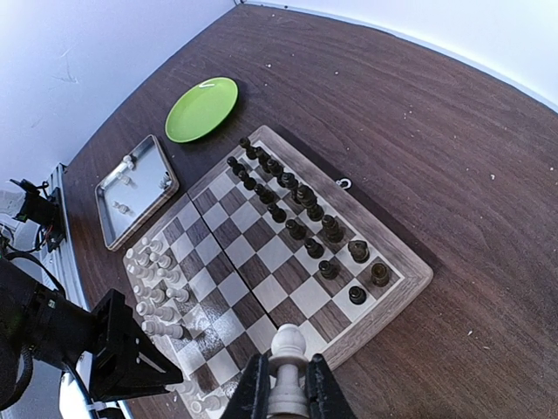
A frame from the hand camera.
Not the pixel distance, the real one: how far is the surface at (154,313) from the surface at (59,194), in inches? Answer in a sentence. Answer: The surface at (154,313) and the surface at (59,194) are 20.7 inches apart.
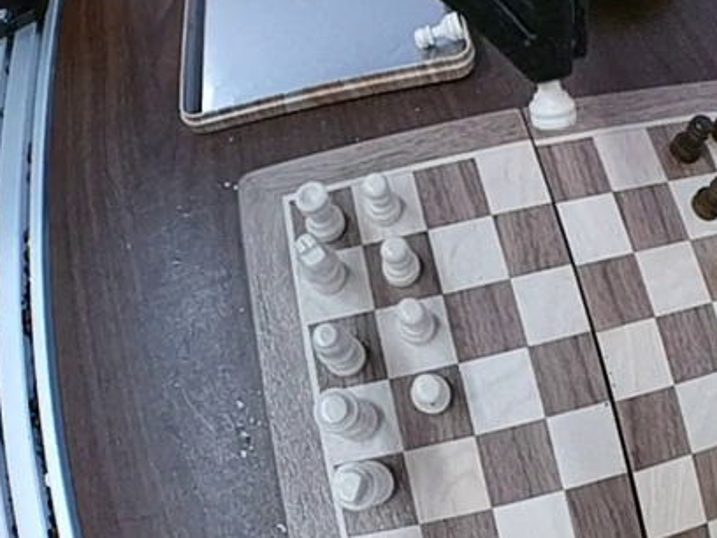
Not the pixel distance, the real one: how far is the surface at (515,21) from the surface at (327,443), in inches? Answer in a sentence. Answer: The surface at (515,21) and the surface at (327,443) are 6.9 inches apart.
